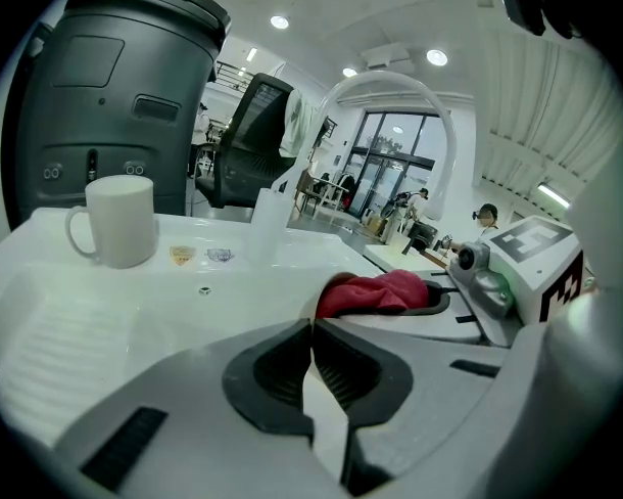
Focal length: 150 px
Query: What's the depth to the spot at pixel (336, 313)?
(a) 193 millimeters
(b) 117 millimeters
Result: b
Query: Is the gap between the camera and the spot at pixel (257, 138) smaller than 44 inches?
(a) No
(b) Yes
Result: b
